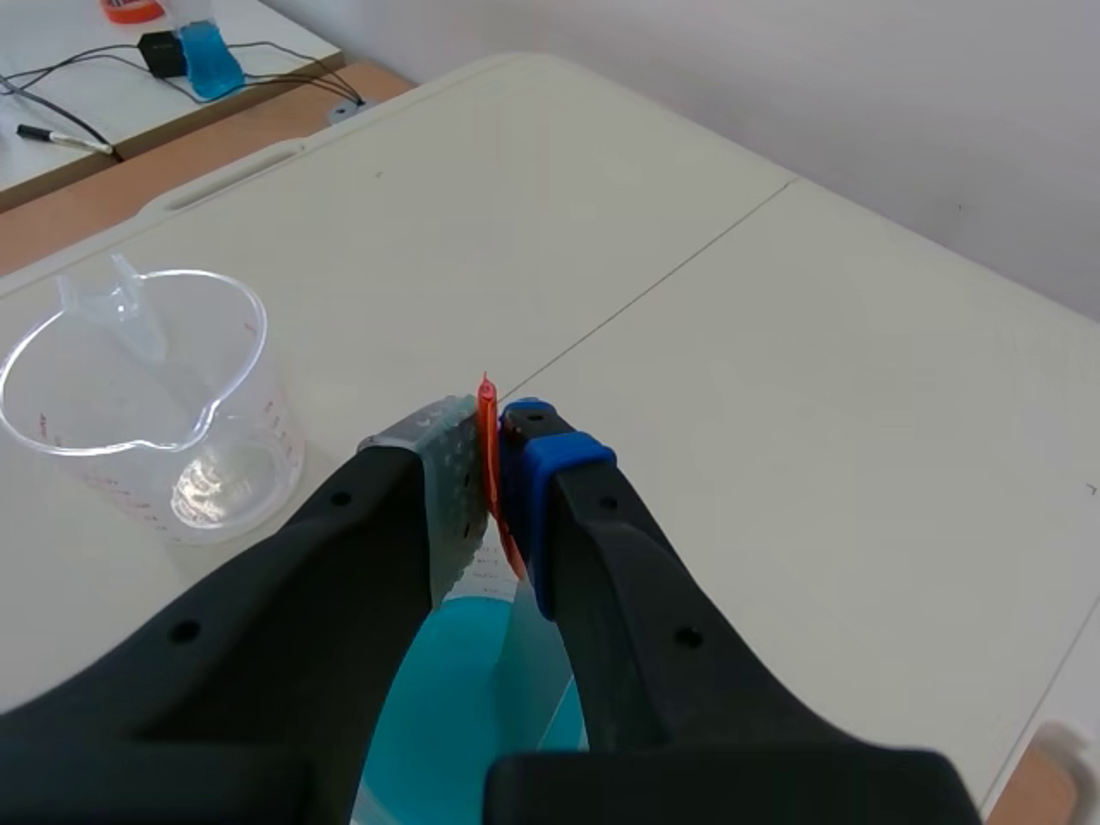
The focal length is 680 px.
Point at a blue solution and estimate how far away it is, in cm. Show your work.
Pixel: (215, 73)
Opposite edges: (187, 69), (227, 49)
Size in the image = √((227 - 187)² + (69 - 49)²) = 45 px
True size ≈ 5.9 cm
Distance = focal length · true size / size in the image = 680 · 5.9 / 45 = 89.2 cm
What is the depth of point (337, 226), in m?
0.425
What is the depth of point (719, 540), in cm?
30.3
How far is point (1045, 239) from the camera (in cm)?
49.0
